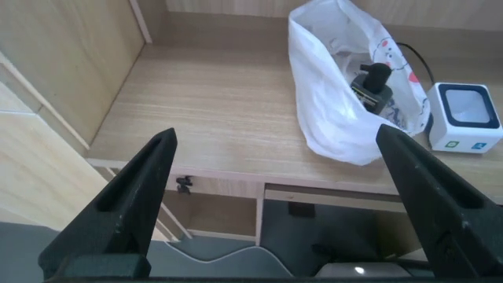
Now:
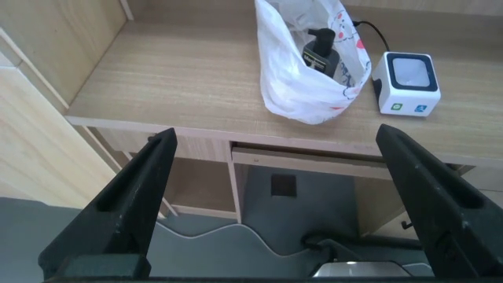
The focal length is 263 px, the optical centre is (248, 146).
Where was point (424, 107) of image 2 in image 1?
[483, 144]
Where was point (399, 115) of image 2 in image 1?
[453, 153]
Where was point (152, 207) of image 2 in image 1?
on the gripper
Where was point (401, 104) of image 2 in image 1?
[457, 142]
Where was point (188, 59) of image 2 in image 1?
[215, 88]
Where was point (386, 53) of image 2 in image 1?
[437, 84]
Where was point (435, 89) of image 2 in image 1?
[496, 126]
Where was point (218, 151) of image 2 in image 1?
[250, 190]
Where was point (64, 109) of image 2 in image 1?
[85, 150]
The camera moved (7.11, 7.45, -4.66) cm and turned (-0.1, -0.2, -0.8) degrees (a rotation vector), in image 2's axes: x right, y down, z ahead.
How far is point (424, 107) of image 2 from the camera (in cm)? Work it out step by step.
Same point in image 1: (483, 144)
Lens distortion: small
Without the rotation = (483, 144) rotated by (0.1, 0.2, 0.8) degrees = (485, 147)
Shift in x = 485 - 424 = 61 px
Pixels from centre = 485 - 248 = 237 px
Depth = (focal length × move right - pixels from centre × move ahead) / shift = (263 × 7.11 - 237 × (-4.66)) / 61 = (1869.93 - (-1104.42)) / 61 = 2974.35 / 61 = 48.8 cm
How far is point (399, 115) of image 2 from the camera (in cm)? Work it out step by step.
Same point in image 1: (453, 153)
Lens distortion: small
Without the rotation = (453, 153) rotated by (0.1, 0.2, 0.8) degrees = (454, 155)
Shift in x = 454 - 399 = 55 px
Pixels from centre = 454 - 248 = 206 px
Depth = (focal length × move right - pixels from centre × move ahead) / shift = (263 × 7.11 - 206 × (-4.66)) / 55 = (1869.93 - (-959.96)) / 55 = 2829.89 / 55 = 51.5 cm
